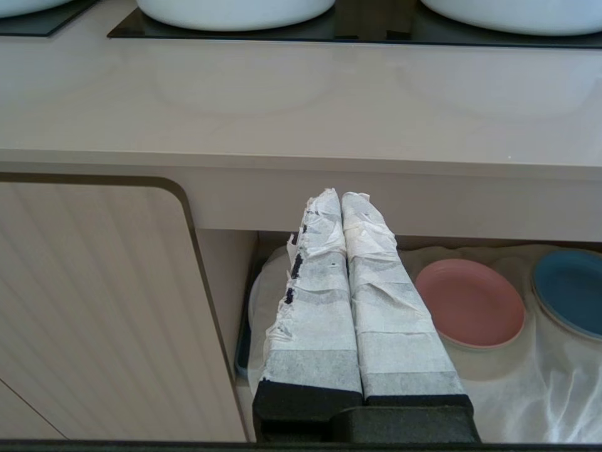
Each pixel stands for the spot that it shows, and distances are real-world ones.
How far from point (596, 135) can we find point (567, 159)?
6.1 centimetres

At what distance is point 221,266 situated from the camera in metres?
0.573

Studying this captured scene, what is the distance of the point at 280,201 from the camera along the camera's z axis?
407 mm

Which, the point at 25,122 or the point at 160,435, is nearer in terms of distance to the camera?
the point at 25,122

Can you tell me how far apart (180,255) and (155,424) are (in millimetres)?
537

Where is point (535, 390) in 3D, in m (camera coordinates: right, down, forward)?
(0.390, 0.273, 0.654)

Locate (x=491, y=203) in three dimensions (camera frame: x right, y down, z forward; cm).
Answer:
(18.7, -2.2, 39.3)

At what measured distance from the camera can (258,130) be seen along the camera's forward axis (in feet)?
1.287

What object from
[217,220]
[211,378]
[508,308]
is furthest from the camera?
[508,308]

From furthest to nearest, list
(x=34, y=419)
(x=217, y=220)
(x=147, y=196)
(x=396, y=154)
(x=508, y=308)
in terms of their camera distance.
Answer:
(x=34, y=419), (x=508, y=308), (x=217, y=220), (x=147, y=196), (x=396, y=154)

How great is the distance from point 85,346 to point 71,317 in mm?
77

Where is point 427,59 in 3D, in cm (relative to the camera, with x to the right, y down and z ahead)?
(16.3, -21.2, 51.5)

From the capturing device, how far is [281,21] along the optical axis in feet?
1.877

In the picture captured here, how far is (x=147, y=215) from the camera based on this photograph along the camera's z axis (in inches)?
16.27

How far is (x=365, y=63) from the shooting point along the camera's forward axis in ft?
1.671

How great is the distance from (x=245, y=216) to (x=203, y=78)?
0.179 metres

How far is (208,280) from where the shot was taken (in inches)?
19.38

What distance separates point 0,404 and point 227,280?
1.846 feet

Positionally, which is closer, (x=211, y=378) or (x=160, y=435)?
(x=211, y=378)

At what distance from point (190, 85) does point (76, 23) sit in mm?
303

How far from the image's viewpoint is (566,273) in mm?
781

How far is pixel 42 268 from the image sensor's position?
0.484 metres

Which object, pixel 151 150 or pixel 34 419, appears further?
pixel 34 419
